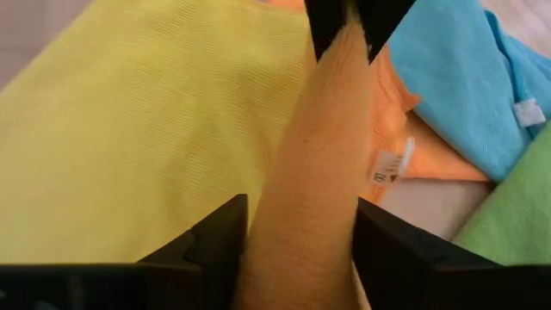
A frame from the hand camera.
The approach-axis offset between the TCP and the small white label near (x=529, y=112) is 13 centimeters.
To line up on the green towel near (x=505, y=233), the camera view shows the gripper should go down.
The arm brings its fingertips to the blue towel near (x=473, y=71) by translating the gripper 14 centimeters right, 4 centimeters up and 13 centimeters forward.
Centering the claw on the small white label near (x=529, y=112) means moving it 20 centimeters right and 1 centimeter up.
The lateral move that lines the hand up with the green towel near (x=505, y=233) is 14 centimeters right.
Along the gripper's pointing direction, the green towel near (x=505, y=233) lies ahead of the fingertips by 6 centimeters.
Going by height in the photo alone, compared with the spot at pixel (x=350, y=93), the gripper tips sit lower.
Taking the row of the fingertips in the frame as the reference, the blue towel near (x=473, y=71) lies above it.
